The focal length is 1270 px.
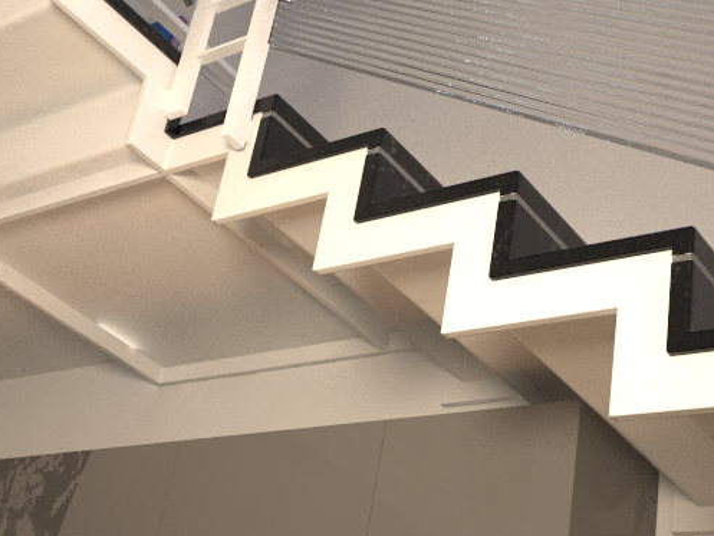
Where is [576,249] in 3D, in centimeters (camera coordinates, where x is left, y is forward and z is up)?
(-32, 194, 3)

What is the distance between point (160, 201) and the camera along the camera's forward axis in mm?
2928

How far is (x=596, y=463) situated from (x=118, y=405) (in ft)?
5.93

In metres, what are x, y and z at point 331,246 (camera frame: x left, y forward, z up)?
(0.05, 2.28, 0.04)

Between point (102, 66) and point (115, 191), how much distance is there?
30 cm

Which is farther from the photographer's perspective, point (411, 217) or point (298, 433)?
point (298, 433)

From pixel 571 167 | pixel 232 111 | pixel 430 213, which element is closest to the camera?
pixel 430 213

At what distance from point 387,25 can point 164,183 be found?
710mm

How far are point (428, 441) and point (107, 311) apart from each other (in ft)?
4.04

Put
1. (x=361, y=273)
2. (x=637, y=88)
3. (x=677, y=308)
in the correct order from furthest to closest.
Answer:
1. (x=361, y=273)
2. (x=637, y=88)
3. (x=677, y=308)

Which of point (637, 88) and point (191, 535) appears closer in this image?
point (637, 88)

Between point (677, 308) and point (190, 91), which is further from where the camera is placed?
point (190, 91)

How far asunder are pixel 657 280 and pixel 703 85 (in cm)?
30

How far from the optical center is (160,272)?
3.24 meters

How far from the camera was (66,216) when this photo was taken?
3061 millimetres

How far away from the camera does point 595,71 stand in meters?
2.04

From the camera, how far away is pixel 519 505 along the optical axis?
7.99ft

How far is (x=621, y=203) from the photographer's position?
3131 millimetres

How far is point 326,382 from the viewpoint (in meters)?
3.39

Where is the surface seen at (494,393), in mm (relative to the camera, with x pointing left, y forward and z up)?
(-319, 3030, -293)

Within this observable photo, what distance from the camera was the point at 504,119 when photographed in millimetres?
3502

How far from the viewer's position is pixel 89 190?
2845 mm

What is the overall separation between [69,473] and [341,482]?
0.89 metres
